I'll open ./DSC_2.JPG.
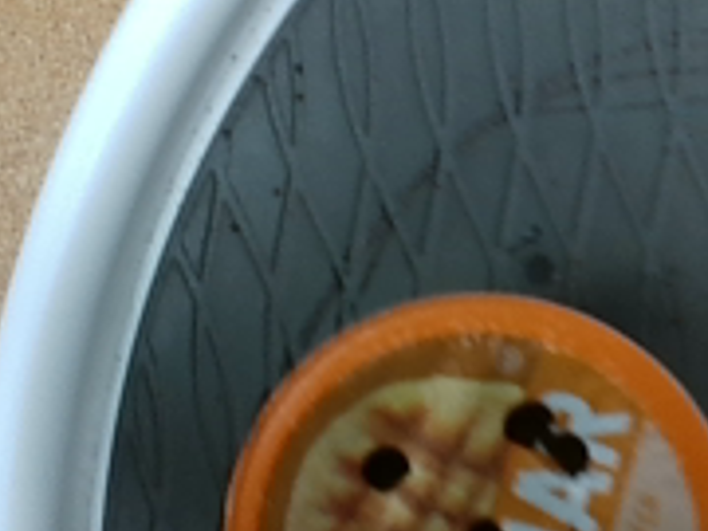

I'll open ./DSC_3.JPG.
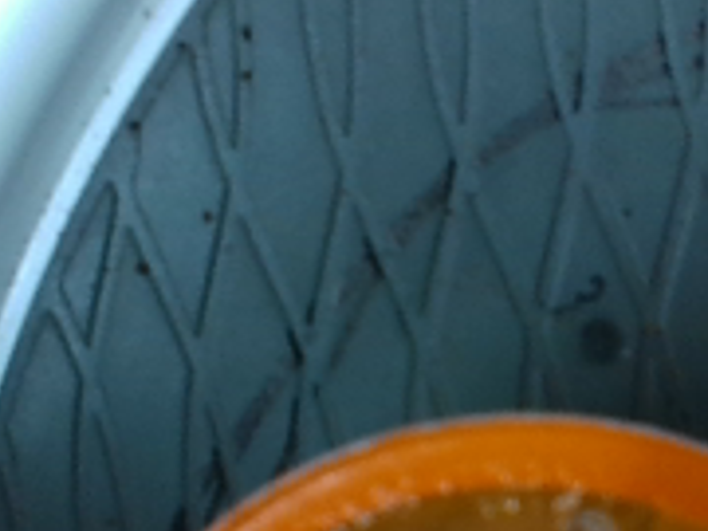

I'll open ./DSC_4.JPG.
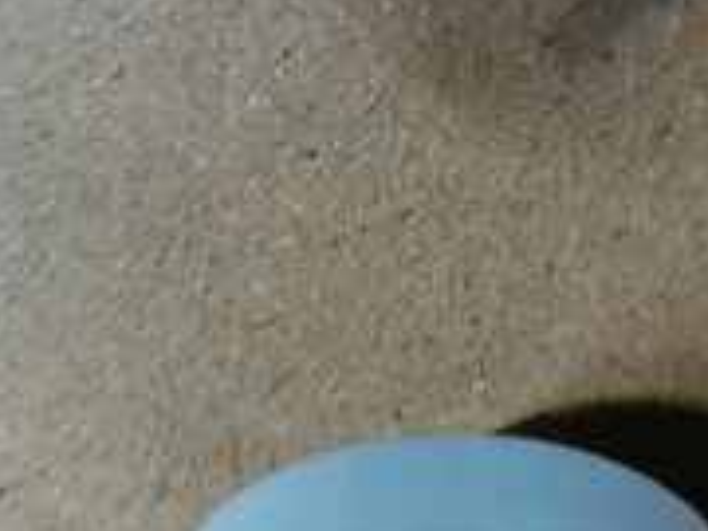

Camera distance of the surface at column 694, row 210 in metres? 0.279
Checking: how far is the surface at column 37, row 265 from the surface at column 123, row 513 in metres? 0.082
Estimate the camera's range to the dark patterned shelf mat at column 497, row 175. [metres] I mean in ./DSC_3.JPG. 0.105
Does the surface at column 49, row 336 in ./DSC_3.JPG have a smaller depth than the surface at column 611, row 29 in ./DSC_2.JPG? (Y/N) Y
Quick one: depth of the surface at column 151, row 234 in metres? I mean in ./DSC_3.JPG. 0.107
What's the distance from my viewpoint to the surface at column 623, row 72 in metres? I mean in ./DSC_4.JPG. 0.259
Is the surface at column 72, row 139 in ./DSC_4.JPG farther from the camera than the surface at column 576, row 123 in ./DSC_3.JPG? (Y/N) Y
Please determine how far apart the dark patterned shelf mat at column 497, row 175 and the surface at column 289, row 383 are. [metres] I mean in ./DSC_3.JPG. 0.026
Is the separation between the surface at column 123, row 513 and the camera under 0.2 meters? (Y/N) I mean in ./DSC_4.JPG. N
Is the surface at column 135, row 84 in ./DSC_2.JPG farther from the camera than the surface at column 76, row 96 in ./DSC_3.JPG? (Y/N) Y
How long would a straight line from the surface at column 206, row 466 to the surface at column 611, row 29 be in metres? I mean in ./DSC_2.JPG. 0.079
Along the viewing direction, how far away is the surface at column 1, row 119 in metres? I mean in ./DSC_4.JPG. 0.257
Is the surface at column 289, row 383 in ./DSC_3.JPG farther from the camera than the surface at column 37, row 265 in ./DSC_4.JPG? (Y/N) N
